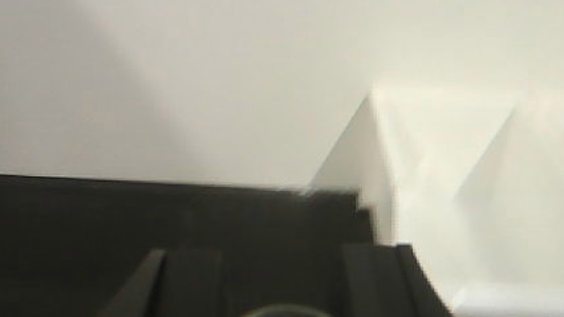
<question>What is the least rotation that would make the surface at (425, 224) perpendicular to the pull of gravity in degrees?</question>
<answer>9</answer>
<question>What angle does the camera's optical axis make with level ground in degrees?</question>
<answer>29</answer>
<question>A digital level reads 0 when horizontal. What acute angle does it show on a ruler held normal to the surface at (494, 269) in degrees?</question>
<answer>70</answer>
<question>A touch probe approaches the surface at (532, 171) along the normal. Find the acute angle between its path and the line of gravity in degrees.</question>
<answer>82</answer>
